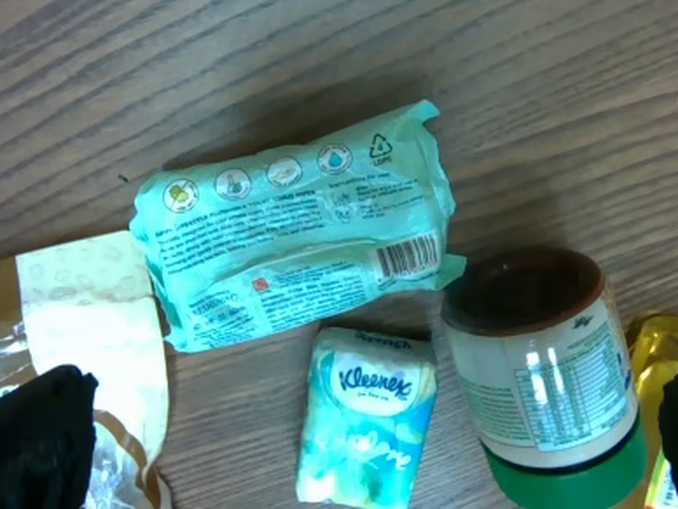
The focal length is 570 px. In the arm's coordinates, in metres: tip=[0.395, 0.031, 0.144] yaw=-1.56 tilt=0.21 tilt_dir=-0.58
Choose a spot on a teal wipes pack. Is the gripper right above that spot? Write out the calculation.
Teal wipes pack: pixel (371, 378)
Going straight down, the gripper lands at: (354, 200)
Offset right in the image ≈ 0.005 m
Offset up in the image ≈ -0.074 m
Image right, in the arm's axes = (cos(yaw), sin(yaw)) = (cos(-1.56), sin(-1.56)) = (0.011, -1.000)
Image up, in the arm's axes = (-sin(yaw), cos(yaw)) = (1.000, 0.011)
Move = offset right * image right + offset up * image up = 0.005 * (0.011, -1.000) + (-0.074) * (1.000, 0.011) = (-0.074, -0.006) m
Goal = tip + move = (0.395, 0.031) + (-0.074, -0.006) = (0.321, 0.025) m
Length of the move = sqrt((-0.074)^2 + (-0.006)^2) = 0.074 m
Lined up (within 0.02 m)? 0.074 >= 0.02, so no
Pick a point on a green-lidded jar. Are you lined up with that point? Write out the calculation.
Green-lidded jar: pixel (530, 313)
Going straight down, the gripper lands at: (354, 200)
Offset right in the image ≈ 0.061 m
Offset up in the image ≈ -0.035 m
Image right, in the arm's axes = (cos(yaw), sin(yaw)) = (cos(-1.56), sin(-1.56)) = (0.011, -1.000)
Image up, in the arm's axes = (-sin(yaw), cos(yaw)) = (1.000, 0.011)
Move = offset right * image right + offset up * image up = 0.061 * (0.011, -1.000) + (-0.035) * (1.000, 0.011) = (-0.034, -0.061) m
Goal = tip + move = (0.395, 0.031) + (-0.034, -0.061) = (0.361, -0.030) m
Length of the move = sqrt((-0.034)^2 + (-0.061)^2) = 0.070 m
Lined up (within 0.02 m)? 0.070 >= 0.02, so no
